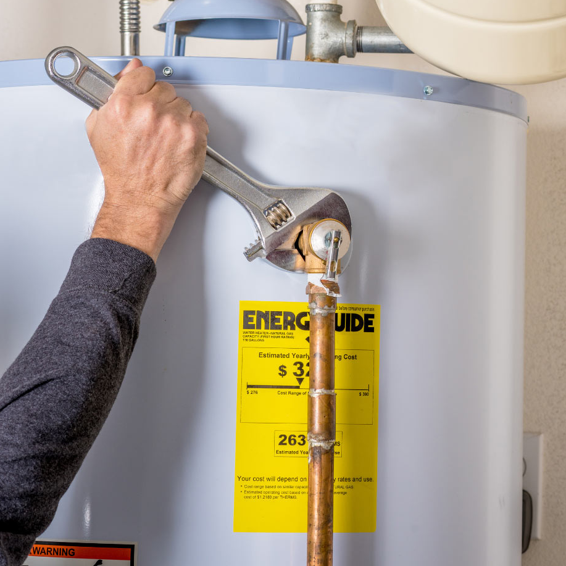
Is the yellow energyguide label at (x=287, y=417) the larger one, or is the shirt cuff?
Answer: yellow energyguide label
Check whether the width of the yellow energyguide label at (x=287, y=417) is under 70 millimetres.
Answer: nope
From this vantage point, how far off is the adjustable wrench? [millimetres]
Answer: 836
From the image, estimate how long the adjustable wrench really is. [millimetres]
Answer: 288
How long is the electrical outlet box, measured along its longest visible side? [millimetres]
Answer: 129
